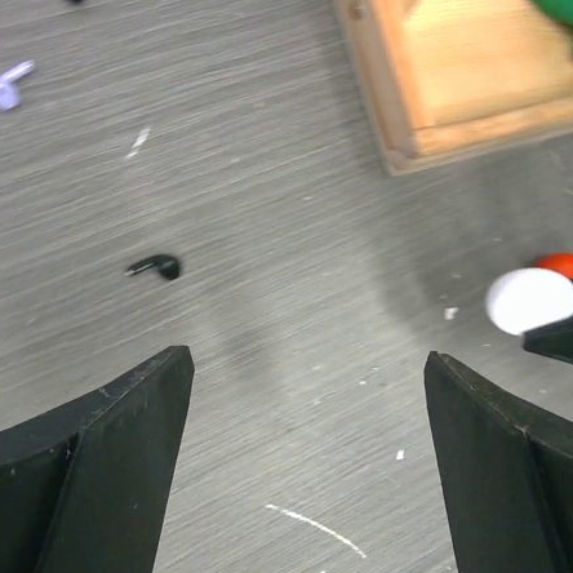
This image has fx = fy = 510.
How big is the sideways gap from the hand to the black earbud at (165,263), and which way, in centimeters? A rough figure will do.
left: 9 cm
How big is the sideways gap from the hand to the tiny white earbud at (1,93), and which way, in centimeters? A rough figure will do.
left: 18 cm
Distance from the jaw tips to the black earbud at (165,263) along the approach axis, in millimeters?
133 mm
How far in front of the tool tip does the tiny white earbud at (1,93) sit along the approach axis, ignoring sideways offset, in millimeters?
198 mm
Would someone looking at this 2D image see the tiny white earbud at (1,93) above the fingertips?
yes
